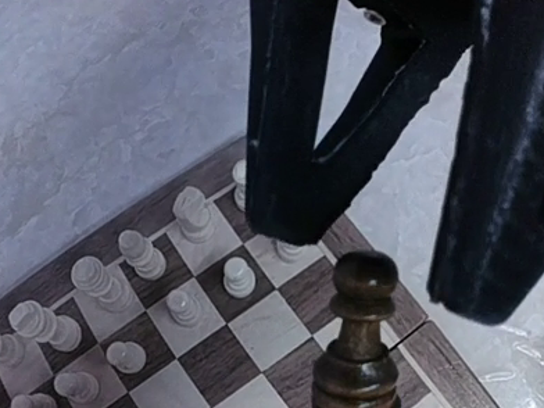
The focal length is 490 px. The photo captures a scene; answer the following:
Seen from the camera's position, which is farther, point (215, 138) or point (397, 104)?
point (215, 138)

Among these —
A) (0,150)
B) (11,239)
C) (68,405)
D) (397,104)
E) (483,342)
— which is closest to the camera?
(397,104)

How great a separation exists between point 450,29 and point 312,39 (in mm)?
44

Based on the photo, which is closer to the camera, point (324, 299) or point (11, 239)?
point (324, 299)

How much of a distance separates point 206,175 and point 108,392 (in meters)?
0.127

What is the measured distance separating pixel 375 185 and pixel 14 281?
232mm

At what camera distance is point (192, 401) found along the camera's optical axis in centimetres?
22.3

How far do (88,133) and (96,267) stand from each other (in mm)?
142

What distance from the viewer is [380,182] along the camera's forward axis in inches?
11.67

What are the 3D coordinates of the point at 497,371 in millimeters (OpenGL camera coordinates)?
(127, -95, -247)

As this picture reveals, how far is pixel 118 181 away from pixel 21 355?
12.2cm

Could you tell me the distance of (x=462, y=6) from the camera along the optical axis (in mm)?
102

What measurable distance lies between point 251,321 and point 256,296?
0.013 meters

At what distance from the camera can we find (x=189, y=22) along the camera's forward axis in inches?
13.96

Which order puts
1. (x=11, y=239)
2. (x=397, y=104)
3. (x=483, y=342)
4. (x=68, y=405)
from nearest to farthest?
1. (x=397, y=104)
2. (x=68, y=405)
3. (x=483, y=342)
4. (x=11, y=239)

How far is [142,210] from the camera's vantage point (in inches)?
10.43

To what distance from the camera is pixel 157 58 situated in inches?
13.40

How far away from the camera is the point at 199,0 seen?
365 millimetres

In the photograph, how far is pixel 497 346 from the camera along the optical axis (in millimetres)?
253

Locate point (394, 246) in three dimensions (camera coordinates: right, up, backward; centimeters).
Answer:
(7.1, -2.4, -27.9)

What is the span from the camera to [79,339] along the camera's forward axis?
0.235 metres

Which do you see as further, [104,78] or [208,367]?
[104,78]

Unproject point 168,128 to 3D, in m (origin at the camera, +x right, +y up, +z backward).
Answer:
(-0.068, 0.050, -0.315)
